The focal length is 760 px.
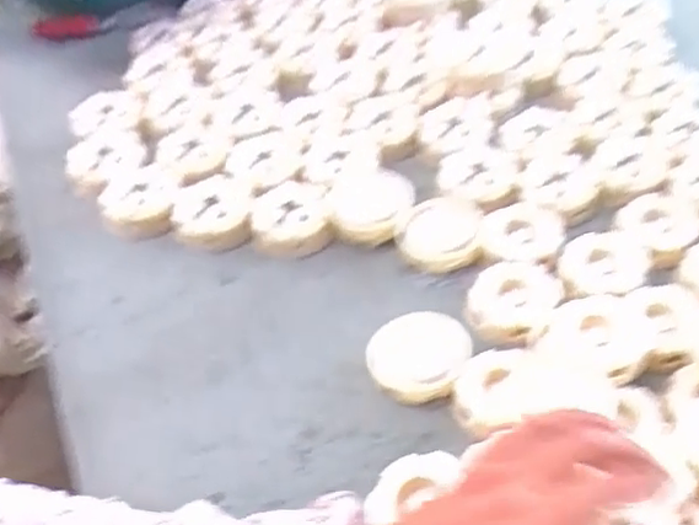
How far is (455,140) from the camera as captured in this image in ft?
2.115

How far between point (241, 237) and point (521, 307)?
0.223 metres

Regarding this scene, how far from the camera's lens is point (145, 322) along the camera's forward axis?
0.564m

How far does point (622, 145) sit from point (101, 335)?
0.435m

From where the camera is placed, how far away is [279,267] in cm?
58.4

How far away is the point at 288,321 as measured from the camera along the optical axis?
0.546 metres

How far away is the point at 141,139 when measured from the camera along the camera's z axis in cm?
68.5

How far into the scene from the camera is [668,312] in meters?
0.506

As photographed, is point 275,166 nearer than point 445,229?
No

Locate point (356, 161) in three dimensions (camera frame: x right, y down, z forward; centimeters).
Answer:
(0.8, -8.0, 63.8)

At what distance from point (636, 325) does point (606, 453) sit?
0.174 meters

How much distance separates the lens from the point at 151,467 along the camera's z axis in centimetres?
48.0

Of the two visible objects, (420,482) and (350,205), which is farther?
(350,205)

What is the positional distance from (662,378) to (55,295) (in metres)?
0.445

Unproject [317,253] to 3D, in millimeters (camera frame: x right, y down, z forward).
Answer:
(-23, -4, 586)

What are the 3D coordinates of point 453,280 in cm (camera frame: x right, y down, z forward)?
(7.8, 1.5, 55.9)

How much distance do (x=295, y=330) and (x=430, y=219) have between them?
5.29 inches

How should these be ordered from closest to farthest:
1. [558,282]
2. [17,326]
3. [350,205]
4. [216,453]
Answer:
1. [216,453]
2. [558,282]
3. [350,205]
4. [17,326]

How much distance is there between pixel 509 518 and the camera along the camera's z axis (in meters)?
0.319

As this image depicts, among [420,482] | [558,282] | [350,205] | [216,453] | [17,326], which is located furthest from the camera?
[17,326]

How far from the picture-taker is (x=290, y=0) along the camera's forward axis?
2.843ft

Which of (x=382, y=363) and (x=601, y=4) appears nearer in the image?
(x=382, y=363)

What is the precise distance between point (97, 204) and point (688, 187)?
46.4 cm
